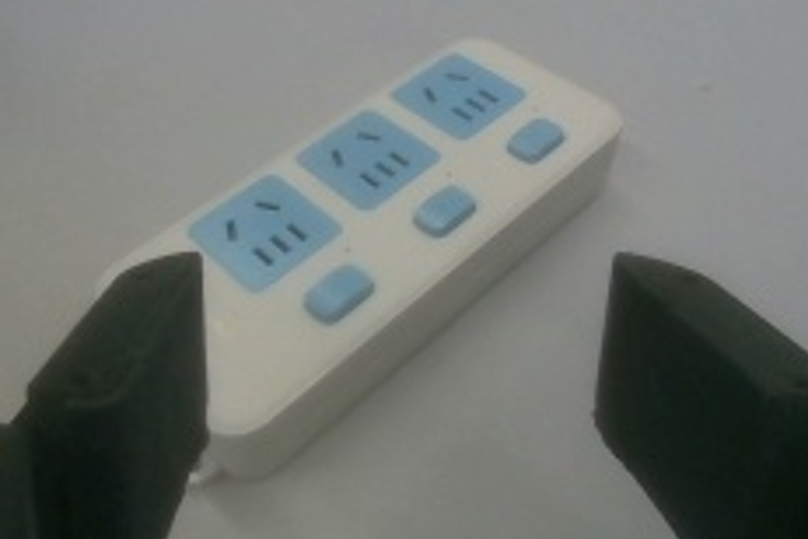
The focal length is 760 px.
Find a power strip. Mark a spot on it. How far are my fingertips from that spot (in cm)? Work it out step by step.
Where the fingertips would meet: at (398, 299), depth: about 11.2 cm
Power strip: at (369, 232), depth: about 22.1 cm
Forward = object depth - fingertip depth = 22.1 - 11.2 = 10.9 cm
Right of the fingertips: about 0.0 cm
Down from the fingertips: about -1.3 cm
Distance = sqrt(forward^2 + right^2 + down^2) = sqrt(10.9^2 + 0.0^2 + (-1.3)^2) = 11.0 cm
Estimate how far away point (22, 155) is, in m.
0.296
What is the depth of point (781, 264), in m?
0.242
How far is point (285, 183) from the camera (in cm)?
23.5
